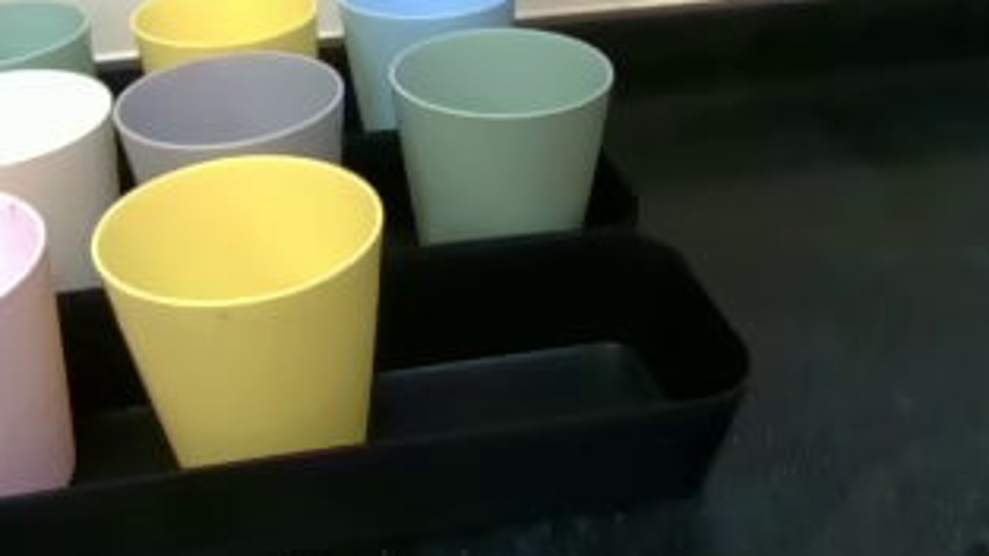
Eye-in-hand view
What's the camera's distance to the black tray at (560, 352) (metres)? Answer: roughly 0.347 m
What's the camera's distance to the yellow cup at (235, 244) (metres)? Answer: roughly 0.289 m
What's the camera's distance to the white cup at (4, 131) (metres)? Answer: roughly 0.354 m
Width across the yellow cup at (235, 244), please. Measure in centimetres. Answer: roughly 6.2 cm
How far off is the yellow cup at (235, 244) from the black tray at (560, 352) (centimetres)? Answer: roughly 12.1 cm
